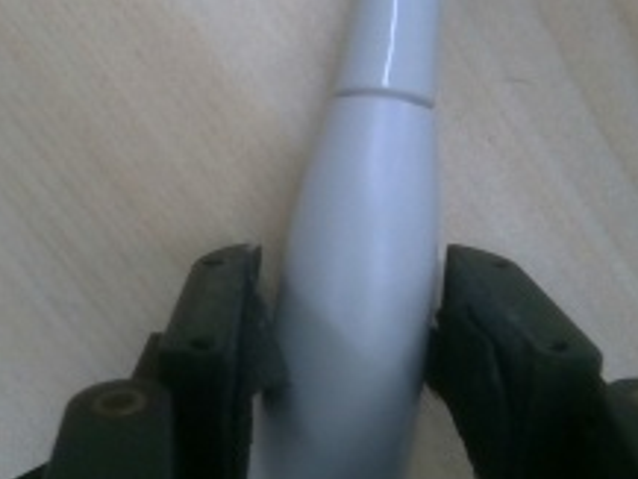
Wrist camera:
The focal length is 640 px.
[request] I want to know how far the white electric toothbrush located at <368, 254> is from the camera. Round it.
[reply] ~9 centimeters.
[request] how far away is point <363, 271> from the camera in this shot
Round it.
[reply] ~9 centimeters.
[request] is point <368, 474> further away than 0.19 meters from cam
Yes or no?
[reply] No.
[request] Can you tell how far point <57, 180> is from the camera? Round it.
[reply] ~11 centimeters.
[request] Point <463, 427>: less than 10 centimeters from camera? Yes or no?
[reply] Yes.
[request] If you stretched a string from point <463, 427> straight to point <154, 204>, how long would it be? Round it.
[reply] ~6 centimeters.
